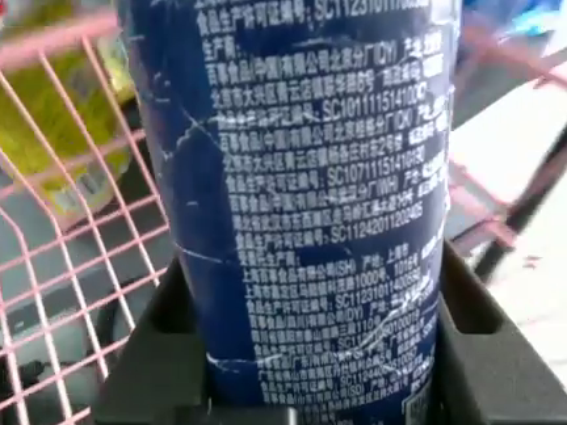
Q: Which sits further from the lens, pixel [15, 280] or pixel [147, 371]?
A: Pixel [15, 280].
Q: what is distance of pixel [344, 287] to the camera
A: 0.063 meters.
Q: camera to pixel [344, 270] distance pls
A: 0.062 meters.
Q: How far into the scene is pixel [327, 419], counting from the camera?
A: 0.072 meters.
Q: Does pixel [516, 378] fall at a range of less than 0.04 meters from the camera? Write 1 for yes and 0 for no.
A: 0
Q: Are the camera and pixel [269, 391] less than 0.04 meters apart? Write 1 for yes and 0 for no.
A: 0
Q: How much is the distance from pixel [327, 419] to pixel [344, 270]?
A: 0.028 meters.
